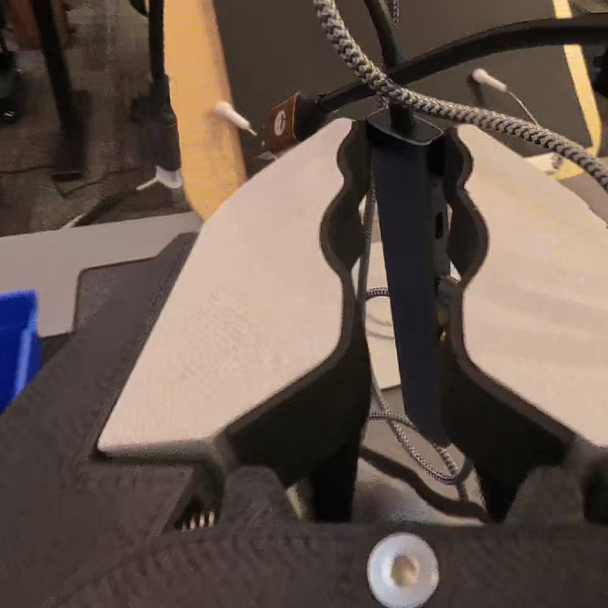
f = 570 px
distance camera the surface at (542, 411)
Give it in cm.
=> It's 6.6 centimeters away.
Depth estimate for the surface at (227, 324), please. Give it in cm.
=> Approximately 8.2 centimeters.
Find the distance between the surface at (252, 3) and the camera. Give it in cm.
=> The depth is 35.3 centimeters.
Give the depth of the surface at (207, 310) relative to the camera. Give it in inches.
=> The camera is 3.3 inches from the surface at (207, 310).
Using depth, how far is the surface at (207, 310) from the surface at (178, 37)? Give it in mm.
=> I'd say 318 millimeters.
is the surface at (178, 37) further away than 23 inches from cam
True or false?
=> false
